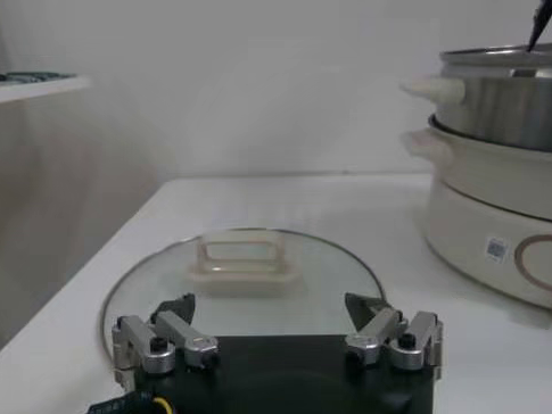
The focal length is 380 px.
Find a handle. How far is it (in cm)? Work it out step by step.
Pixel: (438, 89)
Edges: (403, 90), (464, 90)
Apparent size = 464 - 403 = 61 px
Physical size: about 5.8 cm
Distance from the camera = focal length * physical size / apparent size = 380 * 5.8 / 61 = 36.1 cm
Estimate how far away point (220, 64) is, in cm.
68.5
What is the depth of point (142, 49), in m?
0.69
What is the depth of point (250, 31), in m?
0.66
